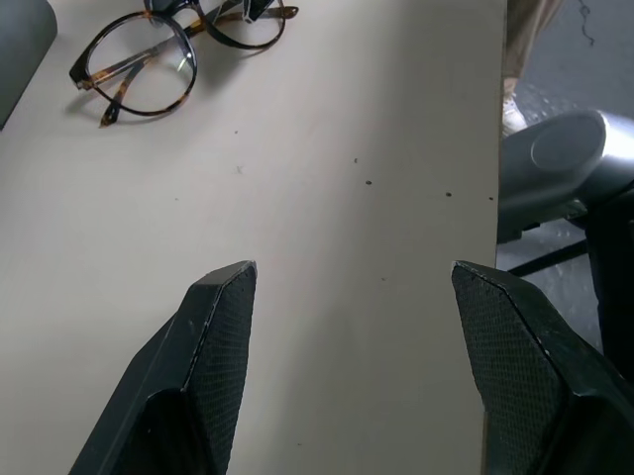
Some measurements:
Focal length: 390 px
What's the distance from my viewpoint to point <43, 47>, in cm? 21.2 cm
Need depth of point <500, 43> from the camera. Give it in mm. 221 mm
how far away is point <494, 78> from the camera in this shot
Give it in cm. 20.8 cm
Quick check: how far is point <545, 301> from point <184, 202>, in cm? 14.9 cm
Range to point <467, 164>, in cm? 18.4 cm
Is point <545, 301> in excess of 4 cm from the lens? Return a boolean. true
